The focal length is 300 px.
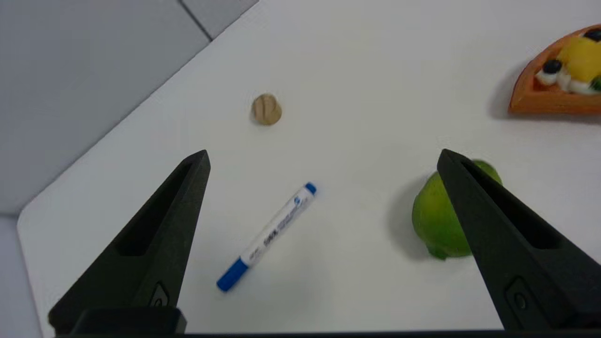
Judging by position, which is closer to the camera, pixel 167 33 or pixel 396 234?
pixel 396 234

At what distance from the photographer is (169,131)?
1.366ft

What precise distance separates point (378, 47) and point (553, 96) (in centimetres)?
18.3

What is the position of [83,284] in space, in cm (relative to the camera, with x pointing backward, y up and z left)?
(-6.6, -2.4, 4.8)

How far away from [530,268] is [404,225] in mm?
225

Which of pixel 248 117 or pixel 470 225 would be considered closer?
pixel 470 225

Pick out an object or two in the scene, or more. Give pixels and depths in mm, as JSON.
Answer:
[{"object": "marker", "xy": [267, 235], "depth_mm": 313}]

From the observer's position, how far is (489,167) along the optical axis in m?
0.221

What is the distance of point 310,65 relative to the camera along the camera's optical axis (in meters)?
0.381

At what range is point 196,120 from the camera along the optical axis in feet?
1.338

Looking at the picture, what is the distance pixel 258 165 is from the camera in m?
0.360

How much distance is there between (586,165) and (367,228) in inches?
7.81

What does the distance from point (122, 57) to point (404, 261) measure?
41.6cm

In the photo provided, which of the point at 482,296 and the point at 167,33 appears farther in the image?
the point at 167,33

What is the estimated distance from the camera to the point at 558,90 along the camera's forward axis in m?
0.254

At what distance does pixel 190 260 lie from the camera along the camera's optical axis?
34.6 cm

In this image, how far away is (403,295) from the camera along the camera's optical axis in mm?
275

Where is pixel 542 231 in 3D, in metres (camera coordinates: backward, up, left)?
(-0.081, -0.016, -0.064)
